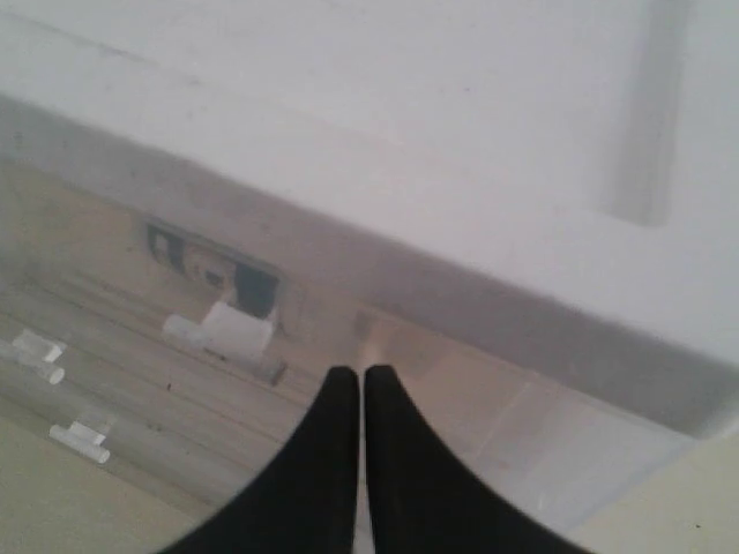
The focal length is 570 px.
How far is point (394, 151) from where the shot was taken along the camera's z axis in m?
0.09

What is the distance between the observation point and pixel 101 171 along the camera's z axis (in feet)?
0.33

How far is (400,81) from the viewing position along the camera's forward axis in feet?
0.37

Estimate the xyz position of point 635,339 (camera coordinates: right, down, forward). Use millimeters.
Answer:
(36, 12, 77)

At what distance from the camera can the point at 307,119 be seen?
0.10 m

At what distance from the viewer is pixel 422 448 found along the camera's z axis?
84 millimetres

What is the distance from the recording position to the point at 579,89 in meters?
0.11

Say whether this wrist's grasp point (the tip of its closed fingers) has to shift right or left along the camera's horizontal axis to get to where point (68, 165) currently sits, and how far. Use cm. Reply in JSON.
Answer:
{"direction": "left", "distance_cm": 5.2}

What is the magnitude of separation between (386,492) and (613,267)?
4.4 centimetres

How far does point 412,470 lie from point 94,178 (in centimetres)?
7.3

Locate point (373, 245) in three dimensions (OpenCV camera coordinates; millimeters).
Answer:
(1, -1, 85)

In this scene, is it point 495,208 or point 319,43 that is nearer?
point 495,208

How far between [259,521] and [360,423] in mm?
40

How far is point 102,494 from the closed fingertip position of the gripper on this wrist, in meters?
0.21

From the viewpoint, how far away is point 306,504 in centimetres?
7.0

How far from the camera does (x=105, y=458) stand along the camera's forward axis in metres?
0.28

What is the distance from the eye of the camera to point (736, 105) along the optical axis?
10.4 cm

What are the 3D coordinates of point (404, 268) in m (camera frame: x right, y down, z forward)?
(0.006, 0.002, 0.085)

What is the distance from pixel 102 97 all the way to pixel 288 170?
0.117 feet

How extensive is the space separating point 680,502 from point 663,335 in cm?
27.7

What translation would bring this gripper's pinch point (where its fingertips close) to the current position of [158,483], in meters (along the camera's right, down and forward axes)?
(-0.099, 0.079, 0.154)

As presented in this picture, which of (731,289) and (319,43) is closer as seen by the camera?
(731,289)

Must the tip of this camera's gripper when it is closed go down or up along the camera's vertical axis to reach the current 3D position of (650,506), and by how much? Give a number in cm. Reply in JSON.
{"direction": "down", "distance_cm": 9.7}
